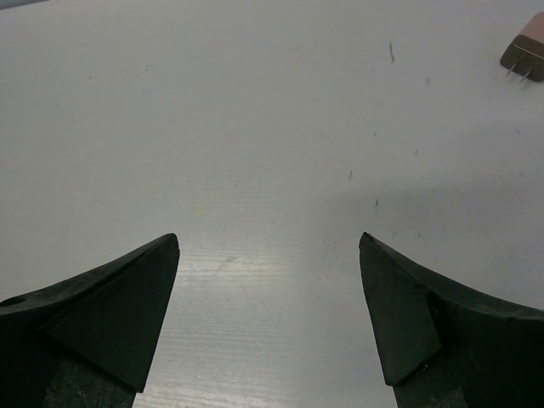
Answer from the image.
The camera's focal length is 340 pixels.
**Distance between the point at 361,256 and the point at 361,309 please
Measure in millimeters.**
152

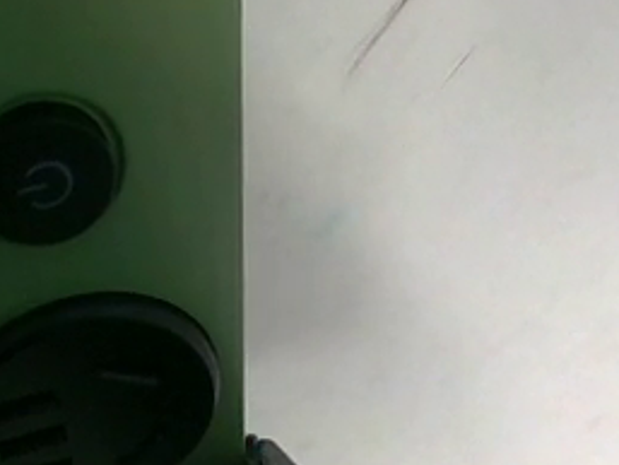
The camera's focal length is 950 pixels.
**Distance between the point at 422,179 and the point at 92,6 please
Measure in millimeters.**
85

